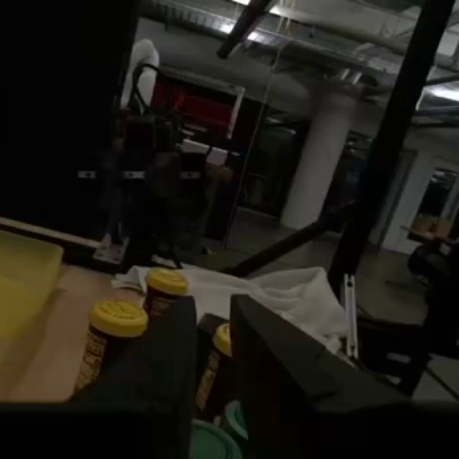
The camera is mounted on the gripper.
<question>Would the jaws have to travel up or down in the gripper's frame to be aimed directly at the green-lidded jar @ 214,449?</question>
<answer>down</answer>
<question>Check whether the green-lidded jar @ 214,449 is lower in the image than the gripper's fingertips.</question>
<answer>yes</answer>
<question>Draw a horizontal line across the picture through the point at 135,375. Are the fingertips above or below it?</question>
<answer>above</answer>
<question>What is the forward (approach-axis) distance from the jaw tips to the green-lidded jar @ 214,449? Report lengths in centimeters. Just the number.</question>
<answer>8.7</answer>
